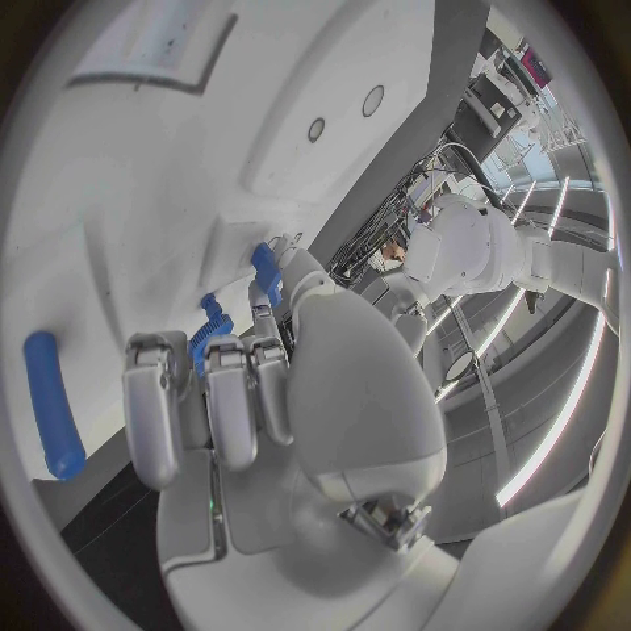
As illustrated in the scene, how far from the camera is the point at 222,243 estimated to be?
100 mm

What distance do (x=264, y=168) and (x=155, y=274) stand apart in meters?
0.07

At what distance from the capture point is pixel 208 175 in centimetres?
6.3

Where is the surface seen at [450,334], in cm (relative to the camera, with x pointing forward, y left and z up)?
(368.6, -358.5, -40.3)

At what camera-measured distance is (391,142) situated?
0.18 m

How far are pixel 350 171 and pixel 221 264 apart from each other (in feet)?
0.47

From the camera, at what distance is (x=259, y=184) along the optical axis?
0.282 ft

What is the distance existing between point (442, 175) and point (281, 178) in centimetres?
81.7

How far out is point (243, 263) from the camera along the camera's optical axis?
138 millimetres

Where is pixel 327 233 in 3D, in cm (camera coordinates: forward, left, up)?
(29.6, -3.2, 11.4)

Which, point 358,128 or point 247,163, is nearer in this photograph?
point 247,163

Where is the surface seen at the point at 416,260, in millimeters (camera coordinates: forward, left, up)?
(160, -109, 44)

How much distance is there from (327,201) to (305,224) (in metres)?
0.03

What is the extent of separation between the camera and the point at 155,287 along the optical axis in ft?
0.26

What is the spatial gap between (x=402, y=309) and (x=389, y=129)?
0.580 ft

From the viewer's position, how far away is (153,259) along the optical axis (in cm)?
6.6

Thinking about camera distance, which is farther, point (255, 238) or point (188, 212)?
point (255, 238)

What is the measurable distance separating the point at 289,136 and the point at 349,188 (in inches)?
5.62

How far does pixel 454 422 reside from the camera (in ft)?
7.49

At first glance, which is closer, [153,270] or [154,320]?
[153,270]

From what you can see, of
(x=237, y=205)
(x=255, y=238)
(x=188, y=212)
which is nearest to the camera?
(x=188, y=212)

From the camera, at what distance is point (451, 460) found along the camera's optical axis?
1832 millimetres

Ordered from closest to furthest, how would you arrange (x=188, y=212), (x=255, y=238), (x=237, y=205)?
1. (x=188, y=212)
2. (x=237, y=205)
3. (x=255, y=238)
